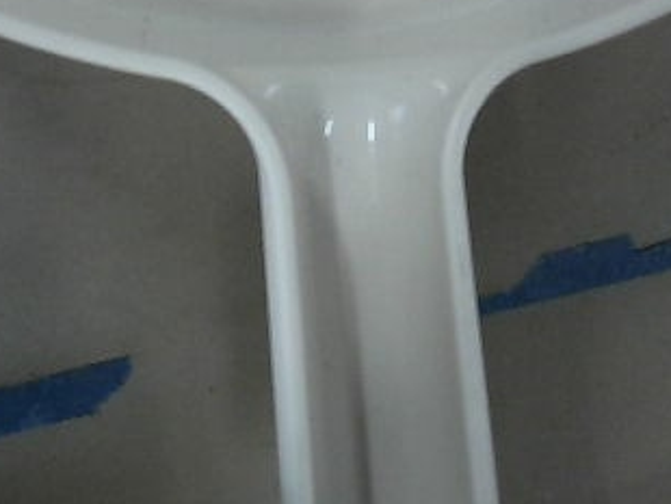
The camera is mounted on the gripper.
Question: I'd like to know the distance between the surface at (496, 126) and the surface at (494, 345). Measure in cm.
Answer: About 4.7 centimetres

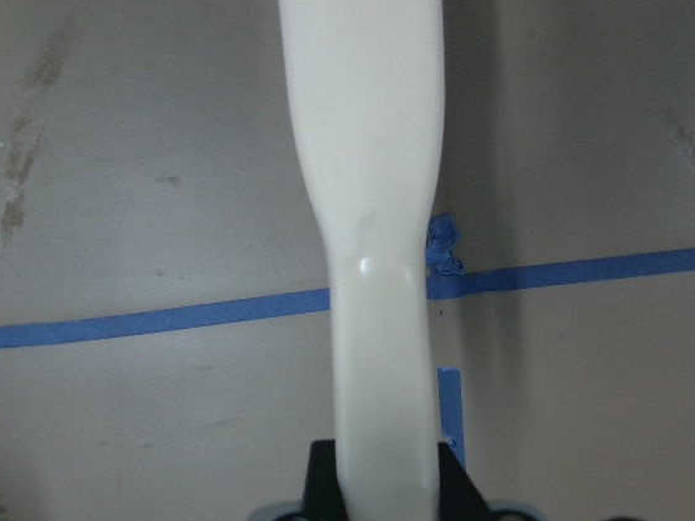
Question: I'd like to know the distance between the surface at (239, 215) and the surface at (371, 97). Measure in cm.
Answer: About 12.2 centimetres

